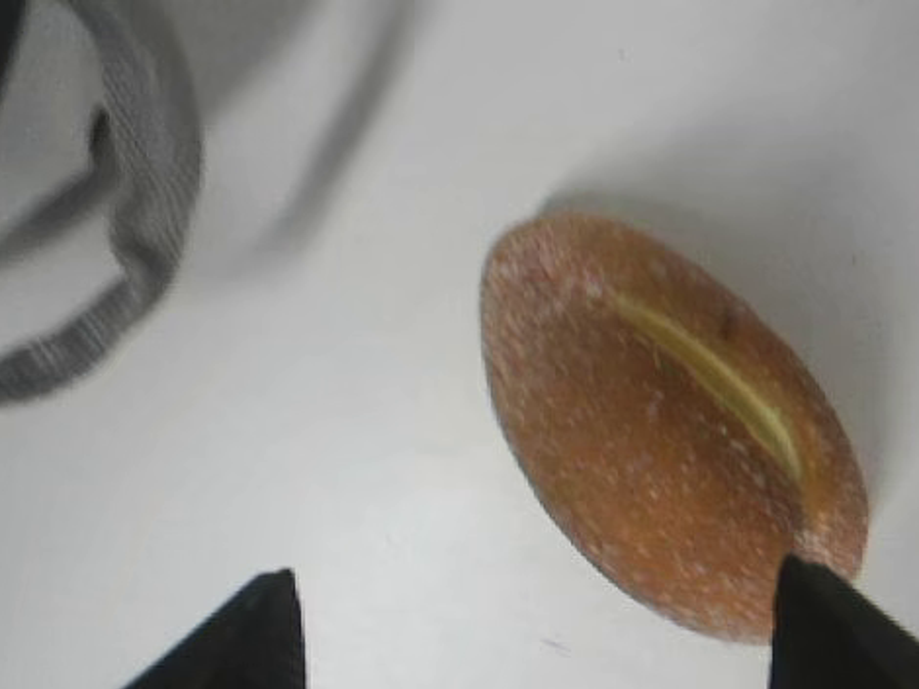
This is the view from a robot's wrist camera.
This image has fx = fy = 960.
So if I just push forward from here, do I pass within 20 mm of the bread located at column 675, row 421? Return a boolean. False
